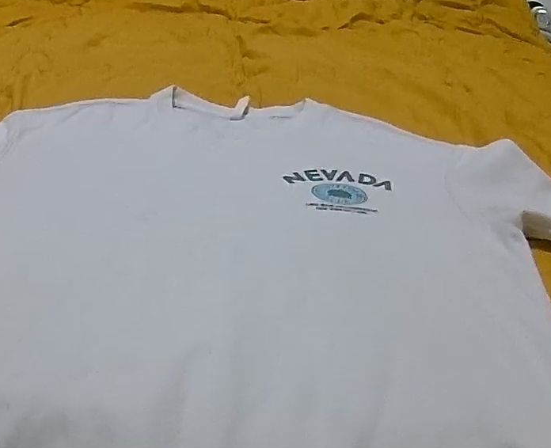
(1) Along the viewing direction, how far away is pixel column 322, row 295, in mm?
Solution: 391 millimetres
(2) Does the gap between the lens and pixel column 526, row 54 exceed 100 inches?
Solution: no
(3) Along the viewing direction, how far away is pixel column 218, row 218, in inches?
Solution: 18.5 inches
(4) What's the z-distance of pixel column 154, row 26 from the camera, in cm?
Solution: 108.7 centimetres
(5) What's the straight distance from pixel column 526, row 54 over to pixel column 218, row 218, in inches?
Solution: 42.5 inches
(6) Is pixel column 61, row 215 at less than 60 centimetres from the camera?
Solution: yes
